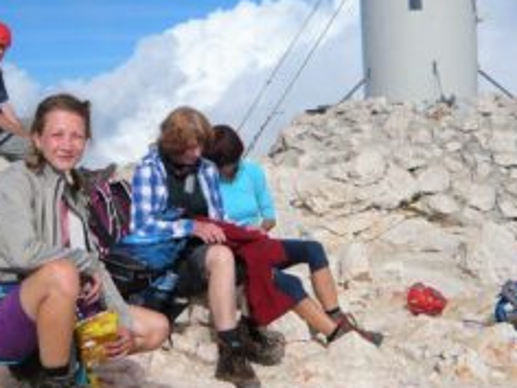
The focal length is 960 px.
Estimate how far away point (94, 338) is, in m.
5.324
